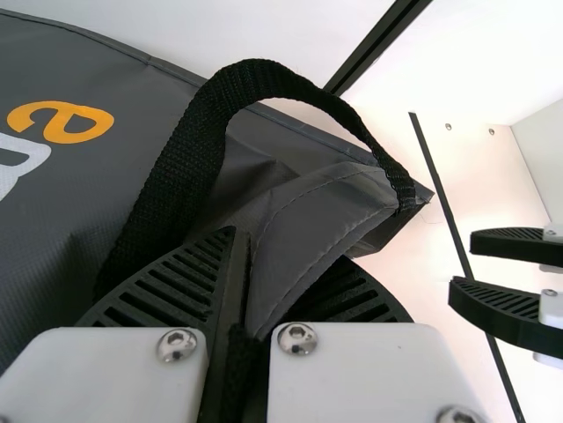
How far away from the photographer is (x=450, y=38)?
1.399 feet

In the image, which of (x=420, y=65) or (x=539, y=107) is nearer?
(x=420, y=65)

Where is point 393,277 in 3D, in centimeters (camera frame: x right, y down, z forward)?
(14.5, 9.1, 44.2)

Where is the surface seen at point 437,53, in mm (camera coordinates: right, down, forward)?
(206, -202, 450)

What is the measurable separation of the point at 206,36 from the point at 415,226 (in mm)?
368

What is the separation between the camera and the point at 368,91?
500mm

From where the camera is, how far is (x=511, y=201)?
62.6 centimetres

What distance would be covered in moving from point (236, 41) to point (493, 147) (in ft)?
1.830

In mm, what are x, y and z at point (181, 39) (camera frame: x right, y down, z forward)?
(-104, -173, 353)

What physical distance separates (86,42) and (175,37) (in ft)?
0.271

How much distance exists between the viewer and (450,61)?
472 mm

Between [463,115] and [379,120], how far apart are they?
0.213m

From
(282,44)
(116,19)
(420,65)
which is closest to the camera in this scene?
(116,19)

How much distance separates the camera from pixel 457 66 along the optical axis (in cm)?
48.6

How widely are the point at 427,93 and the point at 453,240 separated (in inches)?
9.12

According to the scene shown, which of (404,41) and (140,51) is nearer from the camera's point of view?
(140,51)

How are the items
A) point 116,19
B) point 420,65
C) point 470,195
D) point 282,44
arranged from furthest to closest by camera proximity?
1. point 470,195
2. point 420,65
3. point 282,44
4. point 116,19

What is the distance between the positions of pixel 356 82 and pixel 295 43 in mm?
123

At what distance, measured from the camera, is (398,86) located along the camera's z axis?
50.6 cm

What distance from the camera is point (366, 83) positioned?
480mm

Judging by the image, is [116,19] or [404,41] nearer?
[116,19]

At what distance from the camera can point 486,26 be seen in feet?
1.374

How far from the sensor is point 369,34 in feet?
1.293
